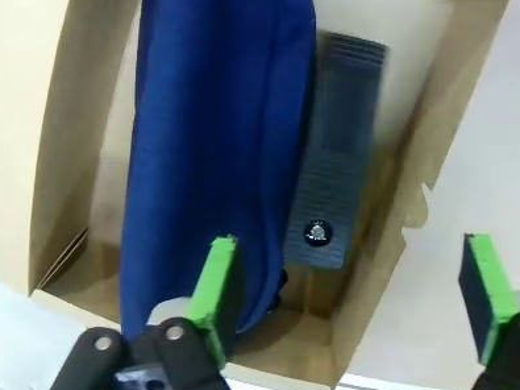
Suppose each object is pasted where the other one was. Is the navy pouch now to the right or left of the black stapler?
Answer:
right
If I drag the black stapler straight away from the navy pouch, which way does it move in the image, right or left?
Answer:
right
